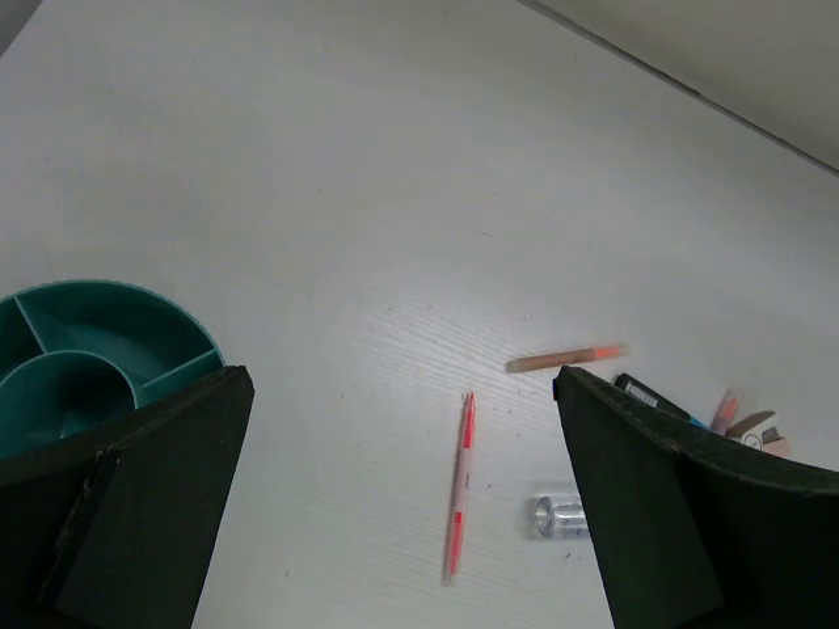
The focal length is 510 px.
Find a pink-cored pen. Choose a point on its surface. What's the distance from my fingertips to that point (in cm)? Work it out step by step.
Where the fingertips would meet: pixel (402, 378), depth ≈ 14.9 cm
Pink-cored pen: pixel (467, 425), depth ≈ 41.4 cm
Ahead = object depth - fingertip depth = 41.4 - 14.9 = 26.5 cm
Right of the fingertips ≈ 4.2 cm
Down from the fingertips ≈ 6.7 cm
Distance = √(ahead² + right² + down²) = √(26.5² + 4.2² + 6.7²) = 27.7 cm
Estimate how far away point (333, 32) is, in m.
0.464
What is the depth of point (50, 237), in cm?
35.9
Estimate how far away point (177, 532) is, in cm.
10.6
